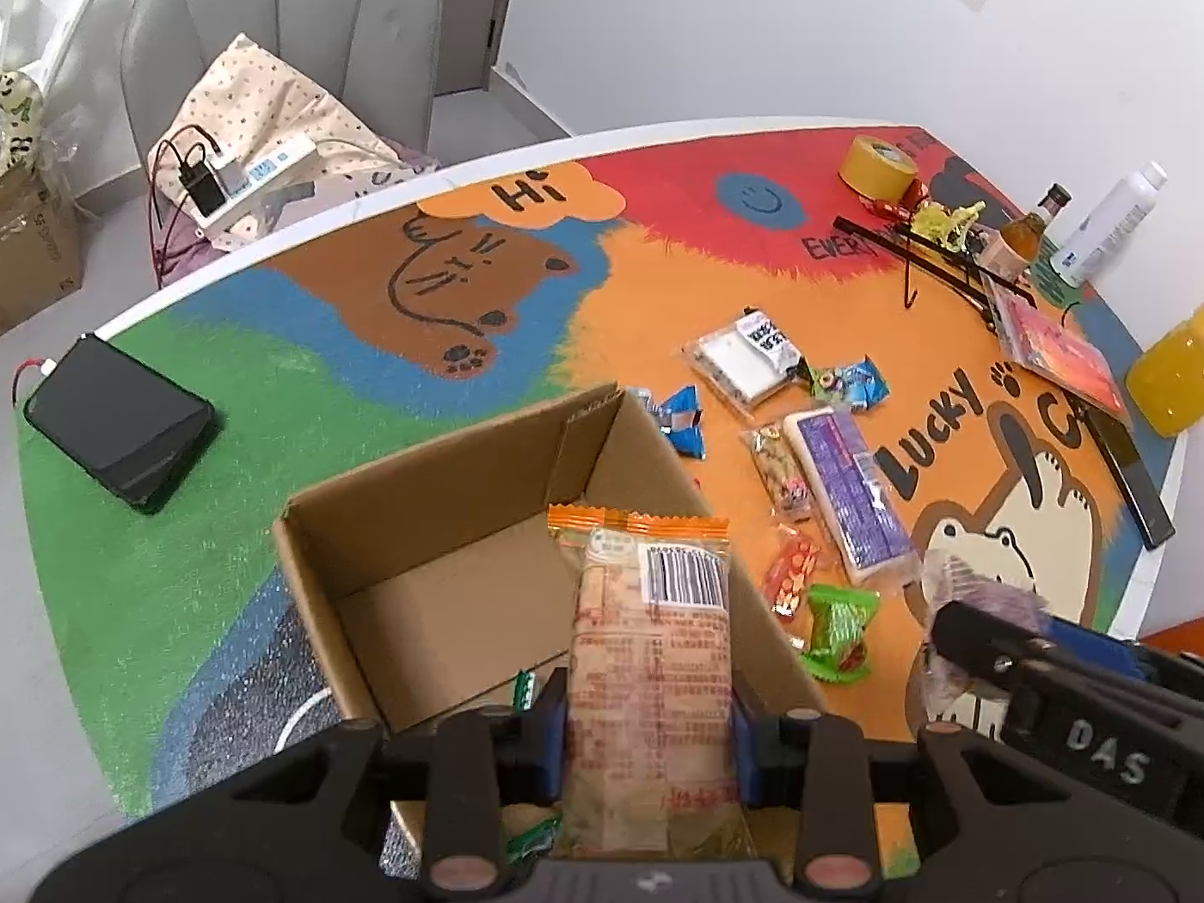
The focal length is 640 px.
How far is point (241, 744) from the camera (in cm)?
24.3
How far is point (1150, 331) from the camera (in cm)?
69.5
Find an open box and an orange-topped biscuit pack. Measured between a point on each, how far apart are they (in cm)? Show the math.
Open box: at (452, 562), depth ≈ 30.5 cm
Orange-topped biscuit pack: at (650, 648), depth ≈ 13.3 cm
Difference across the image ≈ 9.8 cm
Depth difference = 30.5 − 13.3 = 17.2 cm
Distance = √(difference across the image² + depth difference²) = √(9.8² + 17.2²) = 19.8 cm
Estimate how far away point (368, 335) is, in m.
0.355
